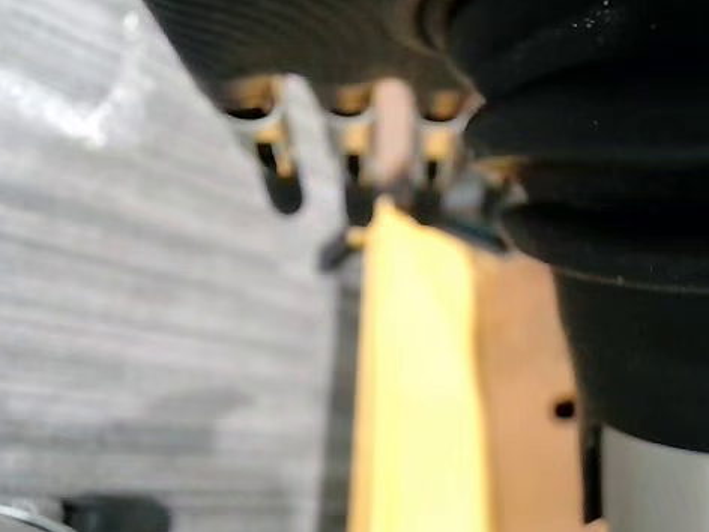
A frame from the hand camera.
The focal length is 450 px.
Q: Is pixel (627, 459) in front of pixel (200, 289), as seen from the camera? Answer in JSON.
A: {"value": true}
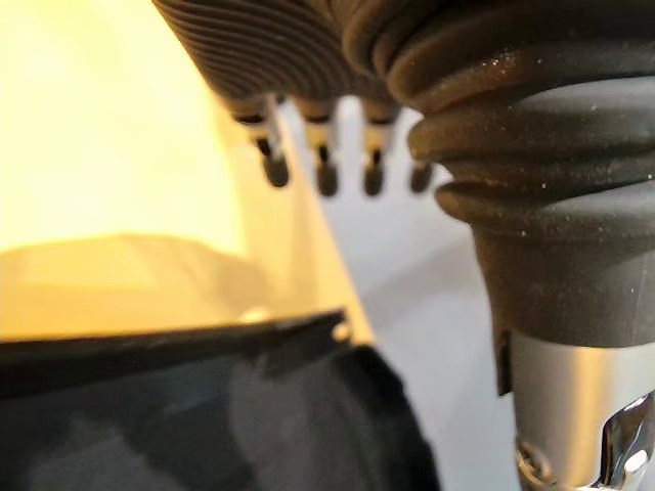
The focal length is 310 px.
Q: Is pixel (419, 134) in front of pixel (40, 261), as seen from the camera? Answer in JSON.
A: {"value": true}
